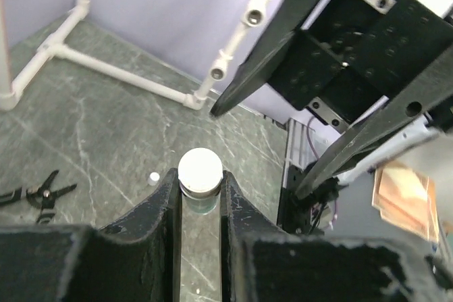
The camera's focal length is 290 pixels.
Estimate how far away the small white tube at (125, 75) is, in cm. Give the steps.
Actual size ~ 32.1 cm
Edge pixels: (53, 48), (185, 98)
Size in pixels = sqrt((185 - 53)**2 + (98 - 48)**2) = 141 px
Distance = focal length * actual size / size in pixels = 290 * 32.1 / 141 = 66.0 cm
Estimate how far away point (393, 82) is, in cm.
18.2
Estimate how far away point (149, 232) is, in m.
0.072
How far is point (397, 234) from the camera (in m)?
0.809
